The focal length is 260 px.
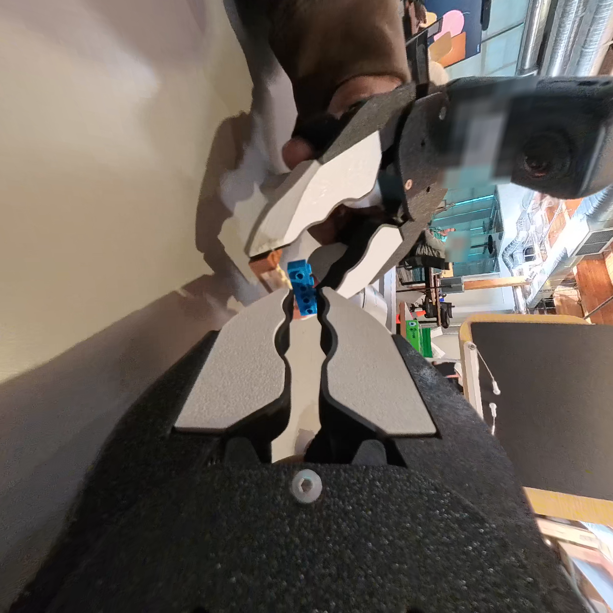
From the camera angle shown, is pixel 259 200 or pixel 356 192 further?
pixel 259 200

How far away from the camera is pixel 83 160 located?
0.334ft

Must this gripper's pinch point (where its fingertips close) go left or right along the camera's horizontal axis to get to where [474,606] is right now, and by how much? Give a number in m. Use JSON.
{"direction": "right", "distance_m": 0.025}

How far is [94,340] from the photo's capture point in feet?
0.33

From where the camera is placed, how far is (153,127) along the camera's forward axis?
0.13 meters

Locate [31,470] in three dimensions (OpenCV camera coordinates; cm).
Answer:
(-8.9, 5.3, 8.4)

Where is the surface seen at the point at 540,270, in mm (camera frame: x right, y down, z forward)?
(4453, -690, 4897)

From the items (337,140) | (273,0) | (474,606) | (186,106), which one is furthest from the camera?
(273,0)

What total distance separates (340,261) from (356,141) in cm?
6.9

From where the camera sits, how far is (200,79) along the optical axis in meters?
0.16

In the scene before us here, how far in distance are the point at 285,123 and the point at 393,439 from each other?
280 millimetres

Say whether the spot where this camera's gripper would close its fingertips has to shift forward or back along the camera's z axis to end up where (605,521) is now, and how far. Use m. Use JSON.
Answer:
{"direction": "forward", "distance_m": 0.253}

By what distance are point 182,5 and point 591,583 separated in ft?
21.68

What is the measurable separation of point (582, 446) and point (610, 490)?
6.4 centimetres

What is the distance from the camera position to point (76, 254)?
0.10 m

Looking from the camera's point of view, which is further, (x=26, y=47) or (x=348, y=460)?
(x=348, y=460)

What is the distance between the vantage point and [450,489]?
0.176 feet

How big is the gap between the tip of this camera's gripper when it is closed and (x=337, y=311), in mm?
40

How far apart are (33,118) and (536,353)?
68.8 cm

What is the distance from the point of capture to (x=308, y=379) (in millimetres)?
249

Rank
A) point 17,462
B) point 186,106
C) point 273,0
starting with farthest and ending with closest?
1. point 273,0
2. point 186,106
3. point 17,462

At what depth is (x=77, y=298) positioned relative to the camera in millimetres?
97

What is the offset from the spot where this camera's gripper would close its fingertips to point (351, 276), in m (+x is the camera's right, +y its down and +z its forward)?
(0.030, -0.012, 0.024)

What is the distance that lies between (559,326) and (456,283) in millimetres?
3560

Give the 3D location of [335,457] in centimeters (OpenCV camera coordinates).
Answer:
(2.3, 11.9, 20.3)

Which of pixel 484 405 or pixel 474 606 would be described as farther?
pixel 484 405

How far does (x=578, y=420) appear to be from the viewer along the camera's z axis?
447mm
